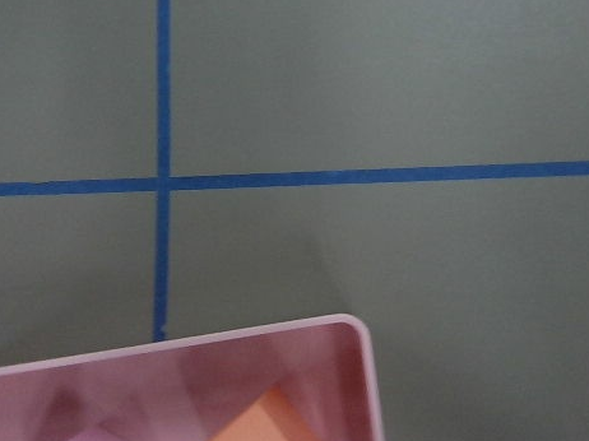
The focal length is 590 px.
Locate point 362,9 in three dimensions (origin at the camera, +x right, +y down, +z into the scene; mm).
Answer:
(50, -155, 422)

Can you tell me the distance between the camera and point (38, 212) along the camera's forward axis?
44.1 centimetres

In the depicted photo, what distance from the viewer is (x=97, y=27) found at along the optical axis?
0.443m

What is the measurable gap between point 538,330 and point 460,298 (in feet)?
0.185

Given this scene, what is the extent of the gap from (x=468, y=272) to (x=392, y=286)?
0.177 ft

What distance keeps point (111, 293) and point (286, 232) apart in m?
0.133

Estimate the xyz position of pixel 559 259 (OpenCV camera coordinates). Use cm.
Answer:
(18.3, 2.7, 40.1)

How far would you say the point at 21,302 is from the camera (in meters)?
0.439

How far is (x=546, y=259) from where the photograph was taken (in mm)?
402

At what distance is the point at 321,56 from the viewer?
0.424 meters

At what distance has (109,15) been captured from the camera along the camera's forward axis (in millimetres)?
443

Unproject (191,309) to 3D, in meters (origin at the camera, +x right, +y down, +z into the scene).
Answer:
(-0.073, 0.063, 0.426)

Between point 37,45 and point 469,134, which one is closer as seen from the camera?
point 469,134

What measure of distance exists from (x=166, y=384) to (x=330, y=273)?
0.138 m

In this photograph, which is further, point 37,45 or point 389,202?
point 37,45

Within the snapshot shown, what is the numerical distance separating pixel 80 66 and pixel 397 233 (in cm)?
26.6

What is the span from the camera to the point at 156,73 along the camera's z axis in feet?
1.432

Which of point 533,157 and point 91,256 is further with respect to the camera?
point 91,256

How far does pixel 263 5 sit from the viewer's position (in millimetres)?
430

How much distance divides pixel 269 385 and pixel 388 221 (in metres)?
0.140

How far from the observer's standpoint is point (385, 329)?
41.1cm
